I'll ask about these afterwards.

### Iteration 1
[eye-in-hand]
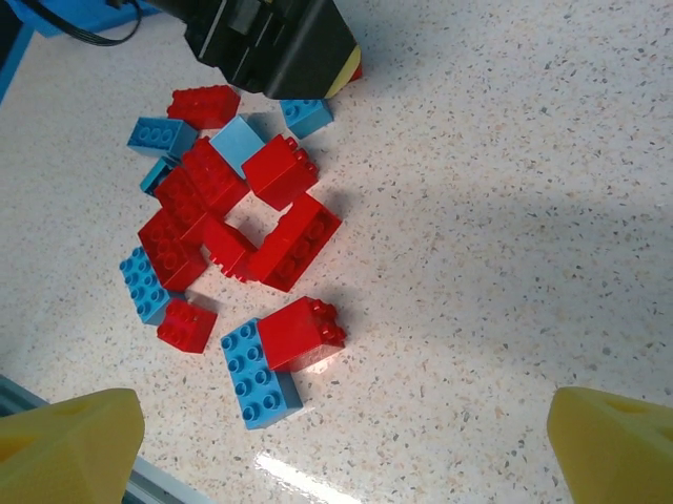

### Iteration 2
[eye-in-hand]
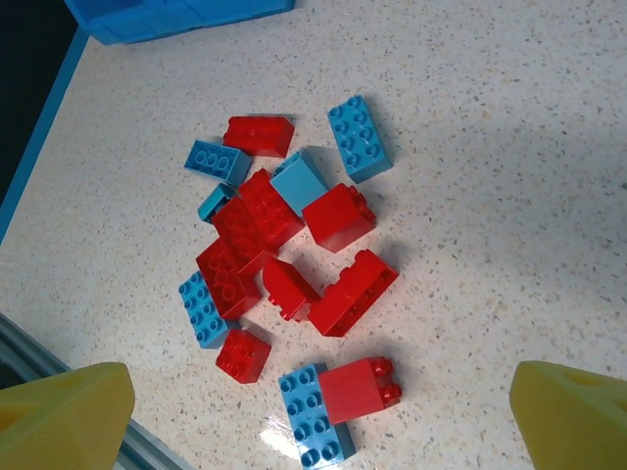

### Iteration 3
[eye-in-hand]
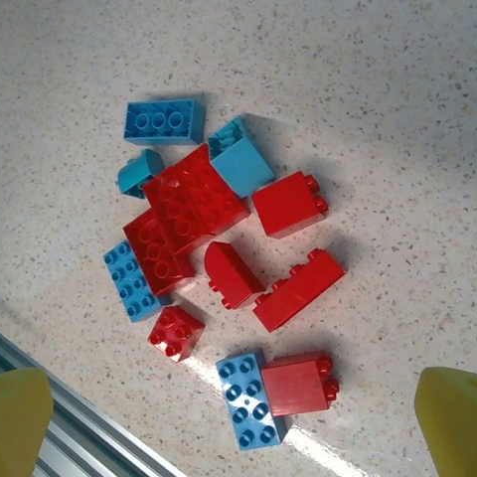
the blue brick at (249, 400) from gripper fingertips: 19.6 cm
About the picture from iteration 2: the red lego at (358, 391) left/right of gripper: right
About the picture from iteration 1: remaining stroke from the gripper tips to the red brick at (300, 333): 12.8 cm
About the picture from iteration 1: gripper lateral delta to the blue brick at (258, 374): left 5.2 cm
